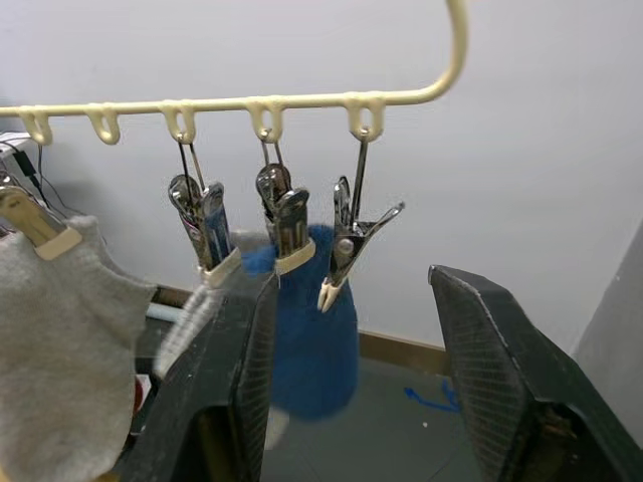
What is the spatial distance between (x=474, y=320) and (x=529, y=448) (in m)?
0.024

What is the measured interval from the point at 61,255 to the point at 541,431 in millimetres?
256

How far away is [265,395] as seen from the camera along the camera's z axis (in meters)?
0.078

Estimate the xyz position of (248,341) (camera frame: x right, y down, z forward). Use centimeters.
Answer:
(-1.3, 1.8, 7.0)

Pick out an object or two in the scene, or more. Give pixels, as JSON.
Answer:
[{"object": "blue sock", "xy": [313, 324]}, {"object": "outermost clip", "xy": [348, 246]}]

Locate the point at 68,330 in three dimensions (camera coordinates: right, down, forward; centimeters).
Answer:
(-16.2, 5.8, 24.8)

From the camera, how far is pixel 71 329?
249mm

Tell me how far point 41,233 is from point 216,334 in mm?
204

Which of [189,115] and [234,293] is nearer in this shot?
[234,293]

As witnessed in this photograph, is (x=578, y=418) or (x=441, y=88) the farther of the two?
(x=441, y=88)

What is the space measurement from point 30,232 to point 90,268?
40 millimetres

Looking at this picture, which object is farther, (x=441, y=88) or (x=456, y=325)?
(x=441, y=88)

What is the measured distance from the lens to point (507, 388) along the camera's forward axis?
0.066 m

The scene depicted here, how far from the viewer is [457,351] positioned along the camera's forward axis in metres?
0.089

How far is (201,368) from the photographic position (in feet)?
0.214

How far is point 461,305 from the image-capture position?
0.087 meters

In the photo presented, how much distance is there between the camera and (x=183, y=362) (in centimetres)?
6.8

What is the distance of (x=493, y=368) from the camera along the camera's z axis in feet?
0.233
